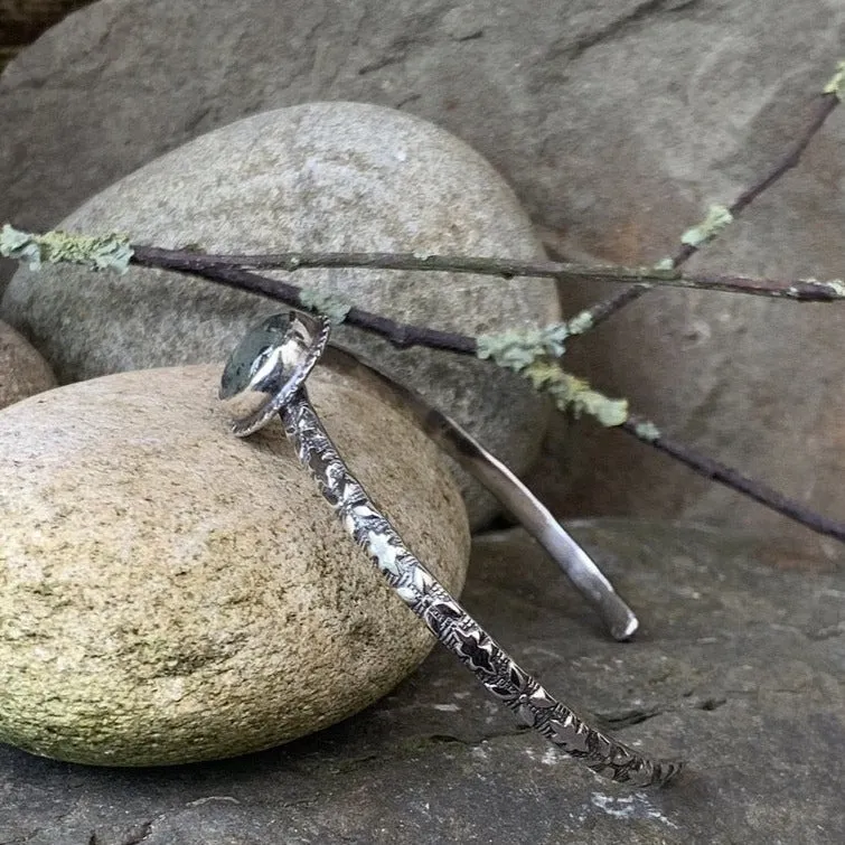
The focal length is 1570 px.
**From where this photo was taken, how far away is the green prehnite stone near (x=252, y=354), in cm? Round it.**
14 cm

**depth from camera for the silver cuff bracelet
Answer in cm. Round it.**
14 cm

**So how far away from us is the pale green lichen near (x=575, y=394) in this picture, in cm? Round it.**
16 cm

